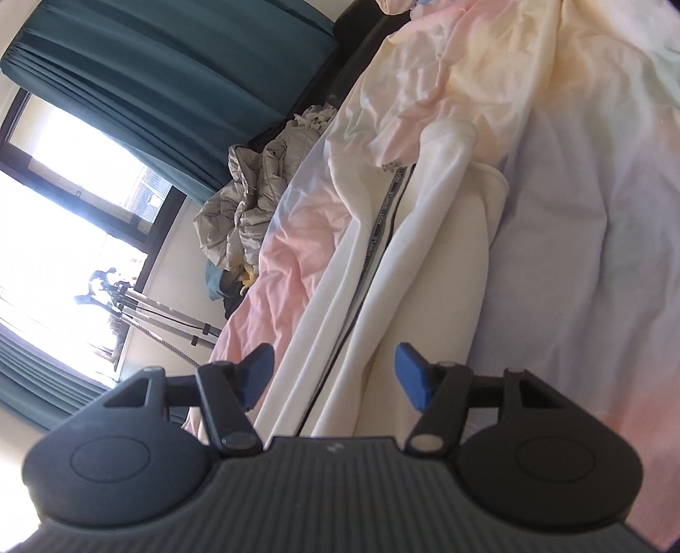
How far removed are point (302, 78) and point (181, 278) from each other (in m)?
1.241

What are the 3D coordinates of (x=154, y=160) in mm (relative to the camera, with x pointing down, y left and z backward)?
(-529, 831, -1236)

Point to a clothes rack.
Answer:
[162, 315]

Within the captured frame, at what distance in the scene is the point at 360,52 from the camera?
2.806 ft

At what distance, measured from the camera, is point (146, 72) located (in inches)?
43.93

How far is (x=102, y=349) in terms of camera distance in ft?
5.258

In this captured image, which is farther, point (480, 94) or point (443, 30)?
point (443, 30)

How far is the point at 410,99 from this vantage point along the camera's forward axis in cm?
40.4

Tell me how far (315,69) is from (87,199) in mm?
1449

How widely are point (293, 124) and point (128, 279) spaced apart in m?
1.263

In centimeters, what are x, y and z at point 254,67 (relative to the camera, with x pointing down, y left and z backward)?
(-105.6, 40.5, -133.4)

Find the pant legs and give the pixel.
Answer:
(408, 264)

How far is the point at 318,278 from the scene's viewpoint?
0.412 meters

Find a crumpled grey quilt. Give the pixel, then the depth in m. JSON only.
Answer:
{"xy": [251, 192], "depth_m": 1.070}

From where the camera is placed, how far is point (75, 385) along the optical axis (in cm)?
132.0

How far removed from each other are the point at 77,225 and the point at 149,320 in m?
0.798

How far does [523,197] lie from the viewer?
20.8 centimetres

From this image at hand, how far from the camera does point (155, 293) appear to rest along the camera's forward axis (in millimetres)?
1522

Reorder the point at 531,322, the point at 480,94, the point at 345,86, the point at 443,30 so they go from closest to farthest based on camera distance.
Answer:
the point at 531,322, the point at 480,94, the point at 443,30, the point at 345,86

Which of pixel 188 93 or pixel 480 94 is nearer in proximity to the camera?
pixel 480 94
